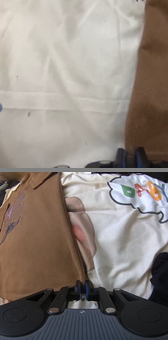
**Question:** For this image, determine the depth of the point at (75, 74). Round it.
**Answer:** Maybe 15 centimeters.

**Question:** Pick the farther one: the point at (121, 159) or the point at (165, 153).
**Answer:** The point at (165, 153) lies farther out.

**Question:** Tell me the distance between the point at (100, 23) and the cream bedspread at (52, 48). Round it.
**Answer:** Approximately 4 centimeters.

